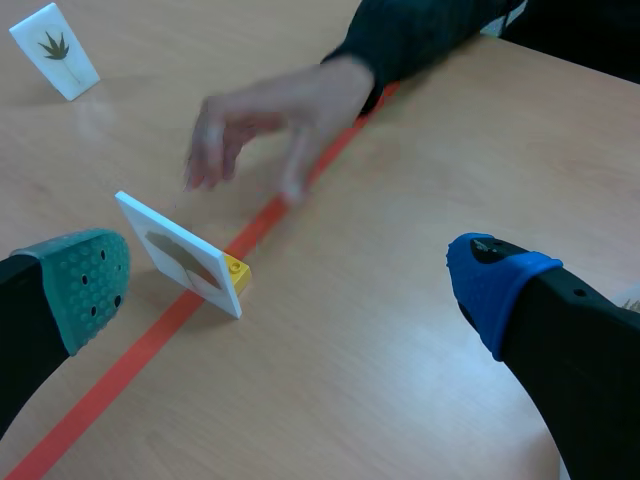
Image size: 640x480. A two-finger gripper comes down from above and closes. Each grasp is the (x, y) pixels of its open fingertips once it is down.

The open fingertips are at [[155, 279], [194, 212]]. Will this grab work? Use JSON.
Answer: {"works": true}

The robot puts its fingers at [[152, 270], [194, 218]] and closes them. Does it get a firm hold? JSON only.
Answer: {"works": true}

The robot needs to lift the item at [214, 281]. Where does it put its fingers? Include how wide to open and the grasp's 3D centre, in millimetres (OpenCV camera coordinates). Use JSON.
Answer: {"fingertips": [[148, 273], [209, 222]], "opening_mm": 55, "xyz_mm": [-104, 6, 278]}

